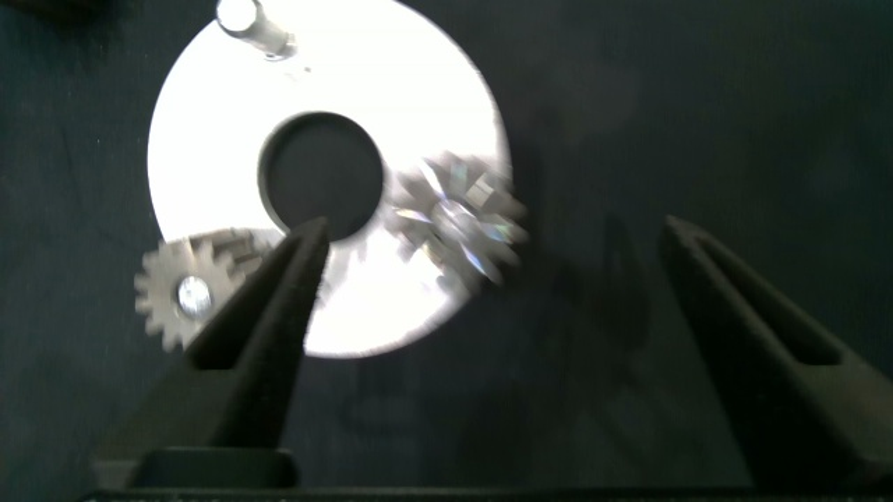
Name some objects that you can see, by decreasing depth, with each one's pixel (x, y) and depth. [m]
1. metal gear: [456, 211]; 0.167 m
2. metal gear: [182, 285]; 0.150 m

